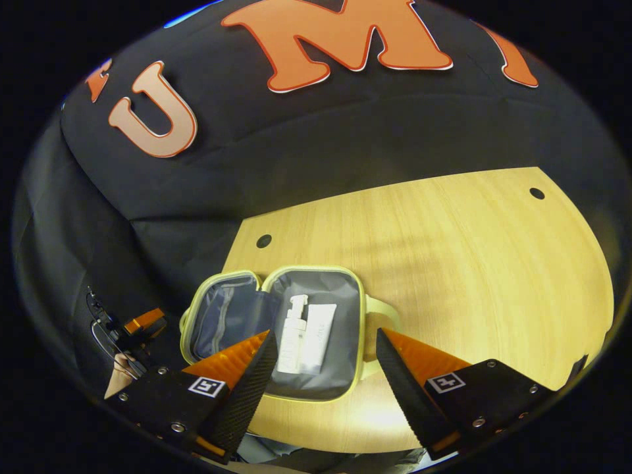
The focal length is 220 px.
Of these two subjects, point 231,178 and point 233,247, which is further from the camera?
point 233,247

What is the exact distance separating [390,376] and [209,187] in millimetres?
641

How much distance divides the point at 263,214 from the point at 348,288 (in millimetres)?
477

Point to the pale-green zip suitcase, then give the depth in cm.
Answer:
(318, 286), 42.9 cm

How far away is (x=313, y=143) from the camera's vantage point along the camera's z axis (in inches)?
17.66

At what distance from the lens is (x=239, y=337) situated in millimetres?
388

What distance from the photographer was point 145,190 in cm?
50.9

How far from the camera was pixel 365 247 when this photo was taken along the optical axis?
19.79 inches

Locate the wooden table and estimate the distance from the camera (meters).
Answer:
[457, 263], 0.378 meters

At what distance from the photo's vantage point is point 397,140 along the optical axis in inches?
16.75

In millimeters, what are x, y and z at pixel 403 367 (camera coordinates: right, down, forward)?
(47, 80, 87)

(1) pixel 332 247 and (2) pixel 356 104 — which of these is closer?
(2) pixel 356 104

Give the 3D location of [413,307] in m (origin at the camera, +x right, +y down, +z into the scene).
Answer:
(0.191, 0.155, 0.362)

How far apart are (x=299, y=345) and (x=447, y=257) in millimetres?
372

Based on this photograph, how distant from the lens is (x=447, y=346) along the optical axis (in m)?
0.28

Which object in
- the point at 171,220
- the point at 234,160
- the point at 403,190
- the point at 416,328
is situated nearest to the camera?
the point at 416,328

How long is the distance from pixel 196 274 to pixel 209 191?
45.0 centimetres

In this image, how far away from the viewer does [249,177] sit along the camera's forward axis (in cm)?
54.2

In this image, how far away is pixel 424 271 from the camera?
0.40m
